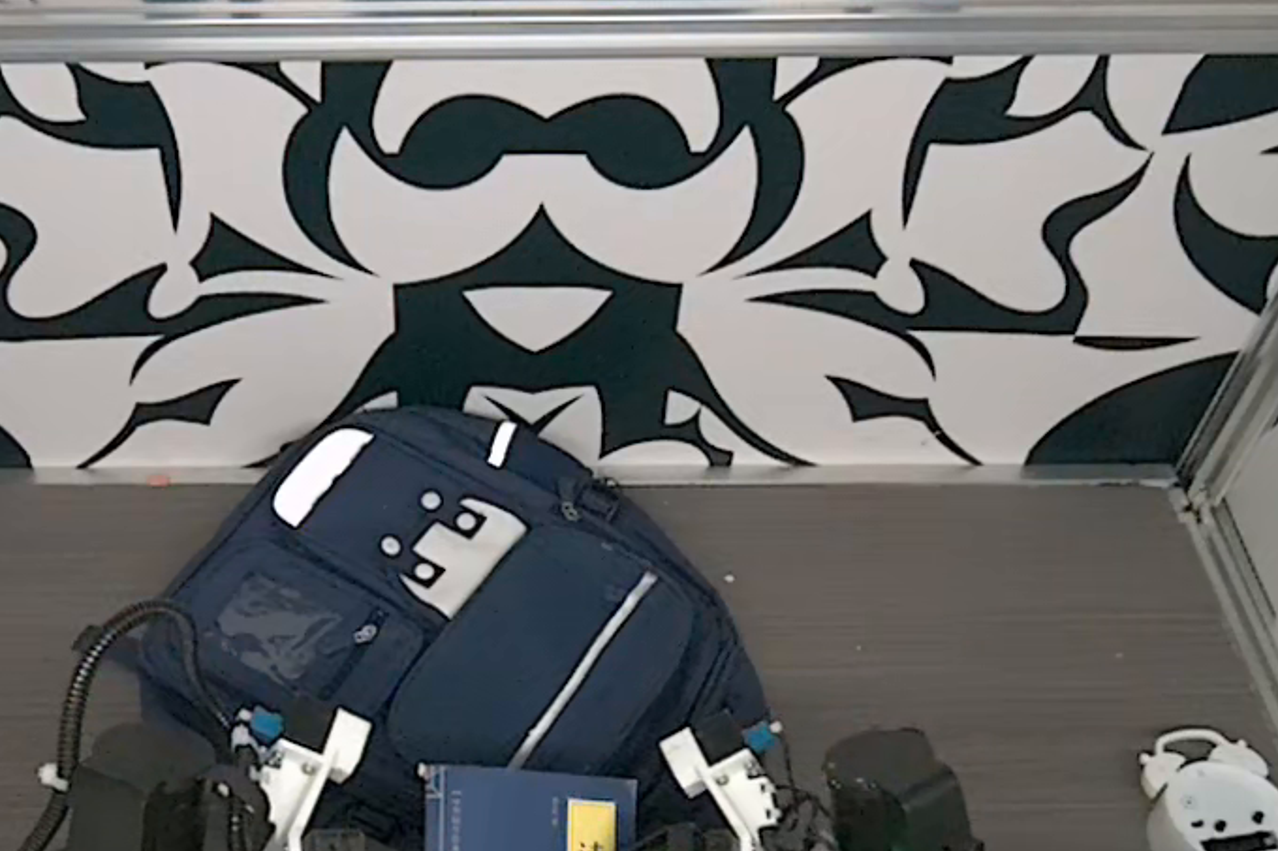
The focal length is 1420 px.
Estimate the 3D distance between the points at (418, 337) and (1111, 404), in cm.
60.3
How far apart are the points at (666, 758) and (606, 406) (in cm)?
48.4
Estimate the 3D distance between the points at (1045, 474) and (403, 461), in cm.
58.8
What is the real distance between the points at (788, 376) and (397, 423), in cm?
33.8
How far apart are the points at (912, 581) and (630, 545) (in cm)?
25.4
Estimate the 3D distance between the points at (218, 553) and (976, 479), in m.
0.68
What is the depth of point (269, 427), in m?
1.24
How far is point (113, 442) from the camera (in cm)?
126.2
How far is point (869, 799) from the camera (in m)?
0.71
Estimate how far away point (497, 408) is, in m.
1.23
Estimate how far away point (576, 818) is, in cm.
82.2
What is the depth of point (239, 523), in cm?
112.0
